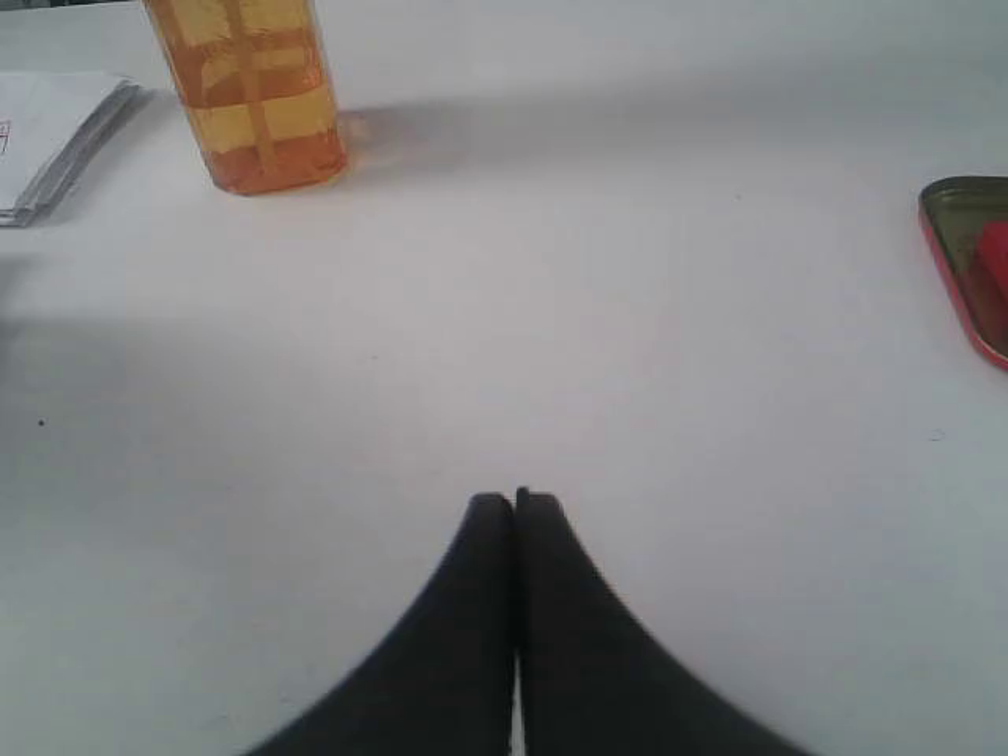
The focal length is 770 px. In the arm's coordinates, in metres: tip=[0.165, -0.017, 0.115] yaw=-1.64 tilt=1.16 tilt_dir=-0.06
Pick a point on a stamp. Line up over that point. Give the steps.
Stamp: at (993, 262)
Where the gripper would land: below the picture
Error right in the picture ≈ 0.209 m
Error up in the picture ≈ 0.206 m
Picture right, in the arm's axes = (cos(yaw), sin(yaw)) = (cos(-1.64), sin(-1.64)) = (-0.069, -0.998)
Picture up, in the arm's axes = (-sin(yaw), cos(yaw)) = (0.998, -0.069)
Move = error right · picture right + error up · picture up = 0.209 · (-0.069, -0.998) + 0.206 · (0.998, -0.069) = (0.191, -0.223) m
New position = tip + move = (0.165, -0.017) + (0.191, -0.223) = (0.356, -0.240) m
Length of the move = √(0.191² + (-0.223)²) = 0.294 m
Lined up before moving (within 0.02 m)? 0.294 ≥ 0.02, so no
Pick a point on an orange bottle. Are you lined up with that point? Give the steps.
Orange bottle: at (252, 93)
Where the gripper would land: below the picture
Error right in the picture ≈ -0.127 m
Error up in the picture ≈ 0.301 m
Picture right, in the arm's axes = (cos(yaw), sin(yaw)) = (cos(-1.64), sin(-1.64)) = (-0.069, -0.998)
Picture up, in the arm's axes = (-sin(yaw), cos(yaw)) = (0.998, -0.069)
Move = error right · picture right + error up · picture up = -0.127 · (-0.069, -0.998) + 0.301 · (0.998, -0.069) = (0.309, 0.106) m
New position = tip + move = (0.165, -0.017) + (0.309, 0.106) = (0.474, 0.089) m
Length of the move = √(0.309² + 0.106²) = 0.327 m
Lined up (within 0.02 m)? 0.327 ≥ 0.02, so no
